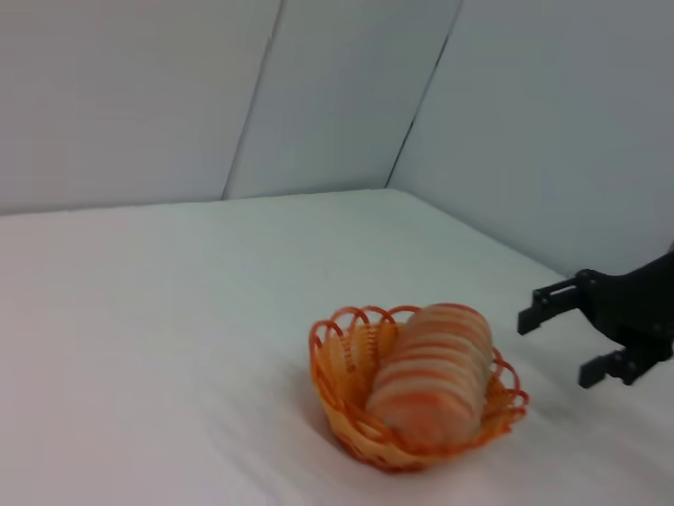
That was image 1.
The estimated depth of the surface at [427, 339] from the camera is 39.1 centimetres.
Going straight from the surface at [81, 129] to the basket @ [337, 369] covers 27.3 centimetres.
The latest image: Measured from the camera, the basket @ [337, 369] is 39.9 centimetres away.
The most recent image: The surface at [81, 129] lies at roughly 49.3 centimetres from the camera.
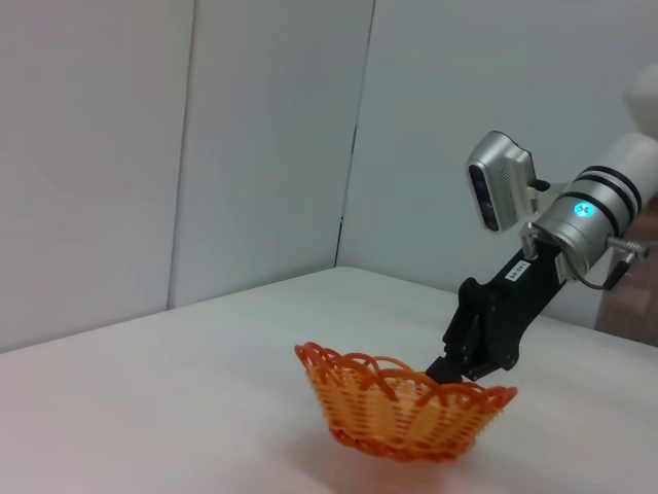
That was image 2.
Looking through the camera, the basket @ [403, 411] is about 35.6 centimetres away.
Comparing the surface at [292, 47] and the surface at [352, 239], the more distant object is the surface at [352, 239].
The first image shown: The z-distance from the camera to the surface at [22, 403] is 31.5 centimetres.
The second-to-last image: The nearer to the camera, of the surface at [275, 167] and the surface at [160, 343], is the surface at [160, 343].
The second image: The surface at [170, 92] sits 59.9 centimetres from the camera.
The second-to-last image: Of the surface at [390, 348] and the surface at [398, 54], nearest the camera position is the surface at [390, 348].
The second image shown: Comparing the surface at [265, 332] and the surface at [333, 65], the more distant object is the surface at [333, 65].
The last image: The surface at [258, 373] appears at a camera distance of 53.5 centimetres.
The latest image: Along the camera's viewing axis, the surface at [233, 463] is 39.5 centimetres out.
